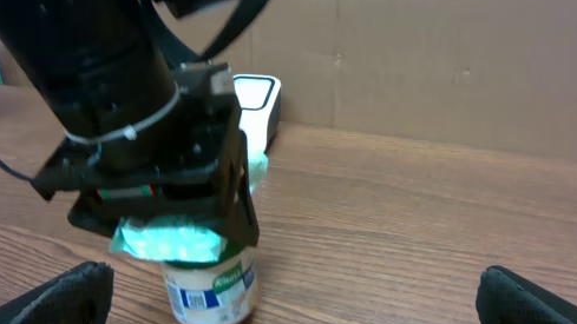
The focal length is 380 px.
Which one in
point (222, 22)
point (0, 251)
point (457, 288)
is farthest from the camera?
point (222, 22)

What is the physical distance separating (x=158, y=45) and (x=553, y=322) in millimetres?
175

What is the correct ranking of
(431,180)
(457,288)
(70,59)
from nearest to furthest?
(70,59)
(457,288)
(431,180)

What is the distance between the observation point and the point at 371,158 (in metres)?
0.552

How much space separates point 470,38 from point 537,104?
134 millimetres

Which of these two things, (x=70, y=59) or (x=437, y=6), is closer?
(x=70, y=59)

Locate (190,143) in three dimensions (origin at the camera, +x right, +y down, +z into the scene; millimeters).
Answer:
(-51, -10, 199)

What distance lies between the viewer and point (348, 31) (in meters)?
0.574

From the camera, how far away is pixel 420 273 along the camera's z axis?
35.3cm

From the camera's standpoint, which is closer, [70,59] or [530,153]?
[70,59]

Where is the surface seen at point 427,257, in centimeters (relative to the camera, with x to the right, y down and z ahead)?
(13.5, 9.2, 37.1)

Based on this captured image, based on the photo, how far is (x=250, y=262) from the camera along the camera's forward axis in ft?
0.888

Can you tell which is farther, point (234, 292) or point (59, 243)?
point (59, 243)

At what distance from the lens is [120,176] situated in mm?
187

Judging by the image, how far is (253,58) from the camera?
0.651 metres

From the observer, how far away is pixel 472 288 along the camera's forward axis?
1.104 ft

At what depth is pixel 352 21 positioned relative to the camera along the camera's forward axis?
566mm

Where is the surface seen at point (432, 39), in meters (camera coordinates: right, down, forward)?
(0.207, -0.177, 0.537)

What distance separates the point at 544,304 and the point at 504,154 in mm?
562

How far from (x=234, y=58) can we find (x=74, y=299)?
62.0 centimetres

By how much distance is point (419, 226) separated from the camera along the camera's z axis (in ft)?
1.353

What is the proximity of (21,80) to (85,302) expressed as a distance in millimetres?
1060

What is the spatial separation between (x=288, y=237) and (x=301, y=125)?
296 mm
